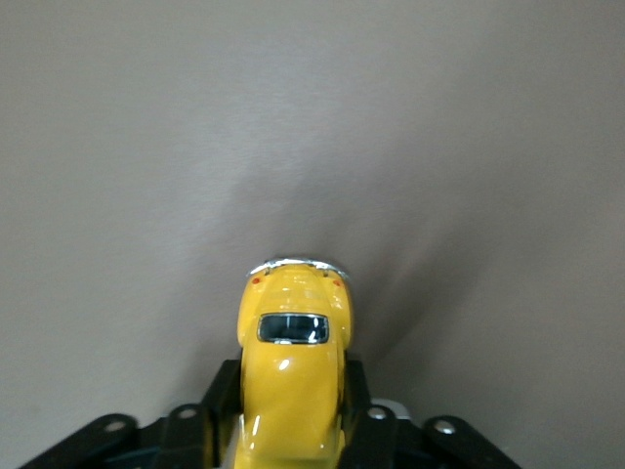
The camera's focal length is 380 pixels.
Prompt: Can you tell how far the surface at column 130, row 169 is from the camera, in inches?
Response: Estimated at 6 in.

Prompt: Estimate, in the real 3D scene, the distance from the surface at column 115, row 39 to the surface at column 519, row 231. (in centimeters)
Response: Close to 19 cm.

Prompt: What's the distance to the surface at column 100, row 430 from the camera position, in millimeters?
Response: Approximately 105 mm.

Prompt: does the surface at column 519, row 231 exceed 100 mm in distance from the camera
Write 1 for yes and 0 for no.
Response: 1

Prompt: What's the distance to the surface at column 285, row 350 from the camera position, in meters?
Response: About 0.13 m from the camera.

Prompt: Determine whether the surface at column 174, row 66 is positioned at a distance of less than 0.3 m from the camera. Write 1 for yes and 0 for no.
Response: 1

